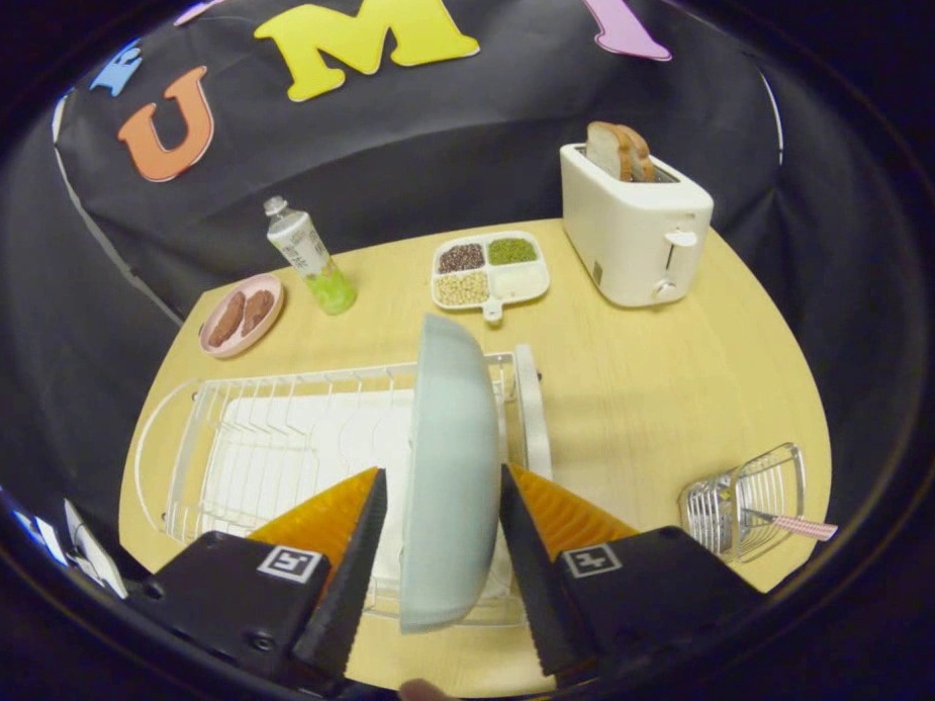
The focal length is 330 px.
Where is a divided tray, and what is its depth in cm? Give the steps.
Position in the image: (489, 268)
Edge pixels: (430, 288), (547, 268)
Span in pixels = √((547 − 430)² + (288 − 268)²) = 119 px
True span ≈ 16.6 cm
Depth = focal length × true span / span in pixels = 330 × 16.6 / 119 = 46.0 cm
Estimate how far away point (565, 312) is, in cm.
38.0
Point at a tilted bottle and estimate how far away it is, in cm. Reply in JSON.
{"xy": [309, 255], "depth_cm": 36.7}
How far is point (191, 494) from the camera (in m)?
0.288
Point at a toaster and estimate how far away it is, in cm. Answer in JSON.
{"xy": [636, 231], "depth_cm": 26.1}
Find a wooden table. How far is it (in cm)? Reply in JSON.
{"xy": [655, 376], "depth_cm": 29.5}
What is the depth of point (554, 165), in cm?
43.1
